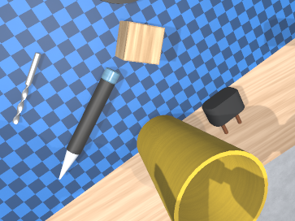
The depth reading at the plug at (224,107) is 291 mm.
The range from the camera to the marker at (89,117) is 259 mm.
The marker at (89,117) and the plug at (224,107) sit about 129 mm from each other.
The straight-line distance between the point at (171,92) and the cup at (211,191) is 99 mm.
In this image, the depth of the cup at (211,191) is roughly 259 mm.
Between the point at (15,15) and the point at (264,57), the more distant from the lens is the point at (264,57).
